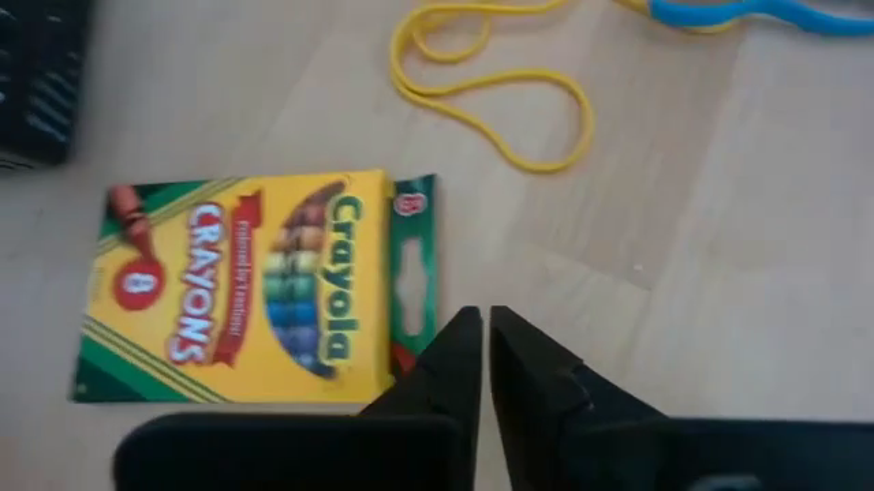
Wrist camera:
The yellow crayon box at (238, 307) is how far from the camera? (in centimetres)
13.3
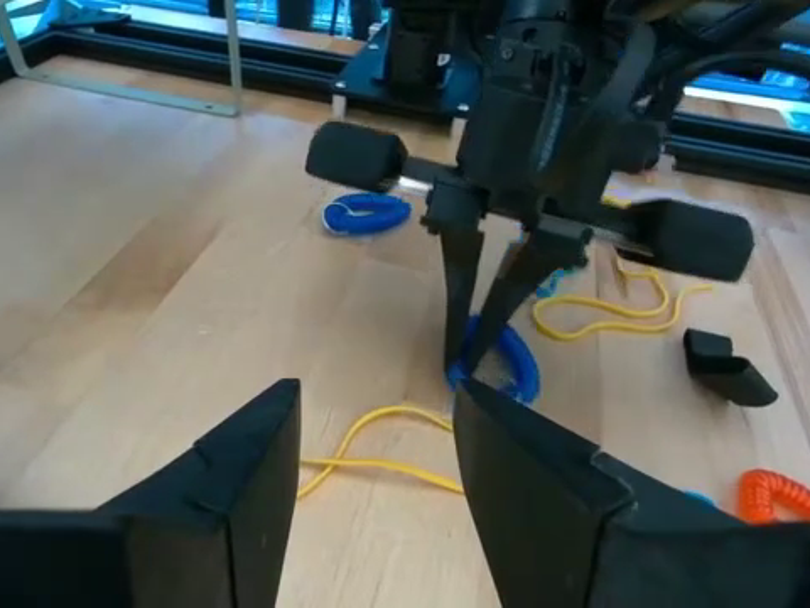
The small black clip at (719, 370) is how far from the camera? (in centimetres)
26.4
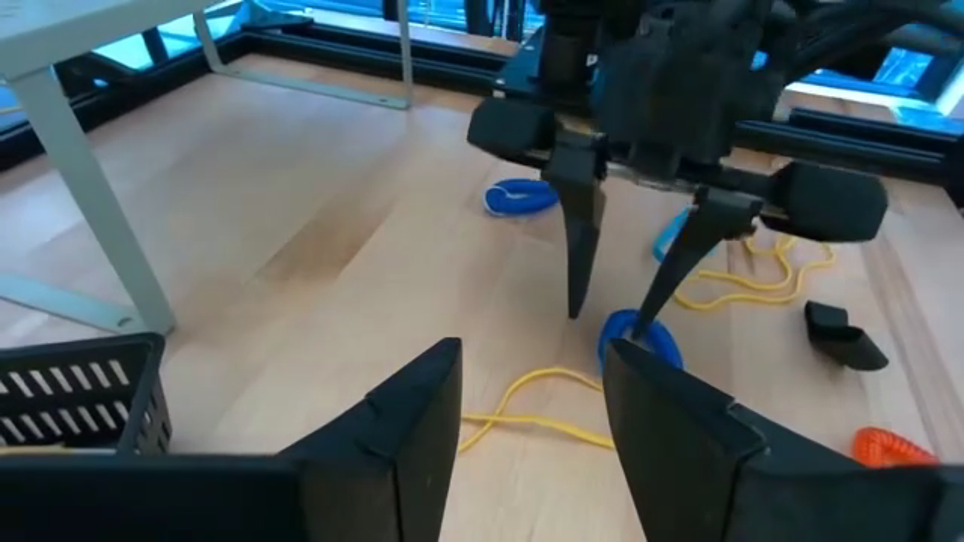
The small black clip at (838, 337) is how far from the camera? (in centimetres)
26.4
